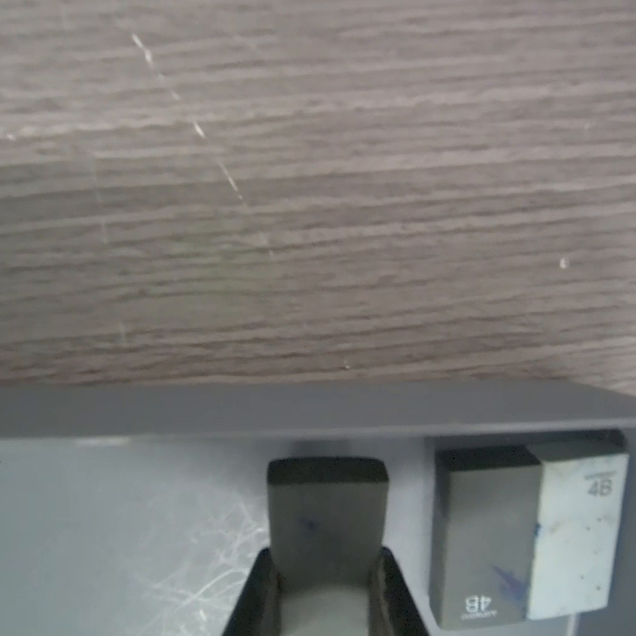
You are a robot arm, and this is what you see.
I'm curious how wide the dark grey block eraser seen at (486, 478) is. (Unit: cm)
2.6 cm
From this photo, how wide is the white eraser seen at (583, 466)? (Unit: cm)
Best guess: 2.3 cm.
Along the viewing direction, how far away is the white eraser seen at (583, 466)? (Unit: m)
I'd estimate 0.106 m.
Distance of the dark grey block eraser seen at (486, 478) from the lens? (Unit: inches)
4.1 in, roughly.
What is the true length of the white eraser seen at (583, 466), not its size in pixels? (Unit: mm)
About 47 mm.
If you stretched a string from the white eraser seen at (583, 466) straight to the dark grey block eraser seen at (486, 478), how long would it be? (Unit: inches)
I'd say 1.0 in.
